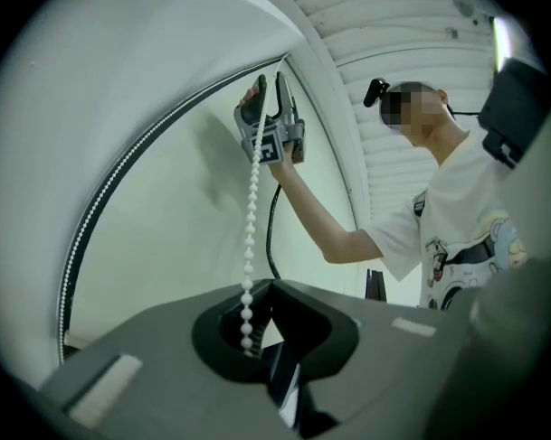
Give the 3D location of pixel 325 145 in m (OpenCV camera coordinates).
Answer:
(0.418, -0.625, 1.015)

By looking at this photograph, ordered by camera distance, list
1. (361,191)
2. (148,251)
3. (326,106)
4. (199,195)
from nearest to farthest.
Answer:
(148,251) → (199,195) → (326,106) → (361,191)

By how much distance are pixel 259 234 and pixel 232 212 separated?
0.302 feet

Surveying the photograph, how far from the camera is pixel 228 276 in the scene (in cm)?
25.5

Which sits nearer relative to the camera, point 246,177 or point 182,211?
point 182,211

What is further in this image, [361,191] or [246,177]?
[361,191]

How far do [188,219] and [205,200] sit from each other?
4.7 cm

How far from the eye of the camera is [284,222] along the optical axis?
1.426 feet

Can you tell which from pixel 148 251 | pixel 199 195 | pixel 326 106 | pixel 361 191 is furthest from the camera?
pixel 361 191

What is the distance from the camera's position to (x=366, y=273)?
2.322m

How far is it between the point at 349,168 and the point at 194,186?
1.643m

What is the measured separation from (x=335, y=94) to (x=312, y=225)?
1.204 m

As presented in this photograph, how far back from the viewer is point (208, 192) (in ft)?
0.762

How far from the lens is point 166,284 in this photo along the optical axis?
0.531 feet

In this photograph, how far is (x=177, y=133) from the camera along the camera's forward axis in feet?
0.588

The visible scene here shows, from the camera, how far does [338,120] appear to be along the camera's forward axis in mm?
981

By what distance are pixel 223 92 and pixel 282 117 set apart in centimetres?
18.3

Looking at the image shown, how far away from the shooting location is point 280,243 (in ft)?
1.334

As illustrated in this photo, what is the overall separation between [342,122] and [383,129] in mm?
586

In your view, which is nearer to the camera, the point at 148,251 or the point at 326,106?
the point at 148,251

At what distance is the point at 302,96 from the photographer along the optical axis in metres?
0.740

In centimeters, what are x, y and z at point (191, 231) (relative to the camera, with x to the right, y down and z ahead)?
(-13.9, 2.0, 20.3)

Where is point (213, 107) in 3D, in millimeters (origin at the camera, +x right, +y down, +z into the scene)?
(-136, -252, 233)
